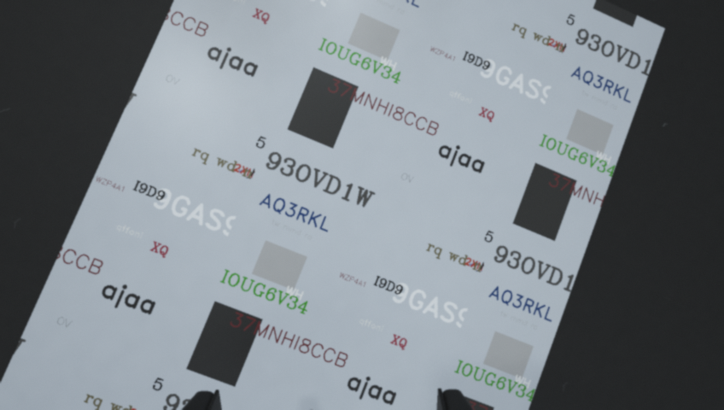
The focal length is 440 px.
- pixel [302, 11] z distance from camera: 8 inches
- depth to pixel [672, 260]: 8 inches
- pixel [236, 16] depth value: 7 inches
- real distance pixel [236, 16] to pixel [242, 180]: 3 inches
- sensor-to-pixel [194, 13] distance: 7 inches
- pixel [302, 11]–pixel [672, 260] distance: 8 inches
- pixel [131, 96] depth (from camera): 7 inches
